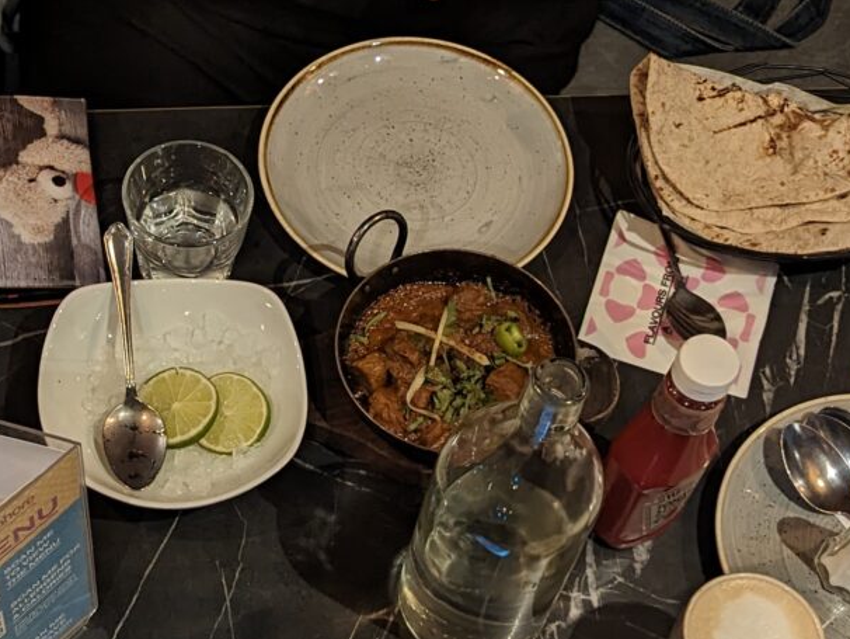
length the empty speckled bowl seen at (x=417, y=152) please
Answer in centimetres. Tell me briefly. 20.2 centimetres.
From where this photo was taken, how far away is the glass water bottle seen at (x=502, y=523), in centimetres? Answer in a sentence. It's roughly 91.8 centimetres from the lens.
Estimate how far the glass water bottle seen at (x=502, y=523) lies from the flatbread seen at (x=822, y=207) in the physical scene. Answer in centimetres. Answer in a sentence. I'd say 34.5 centimetres.
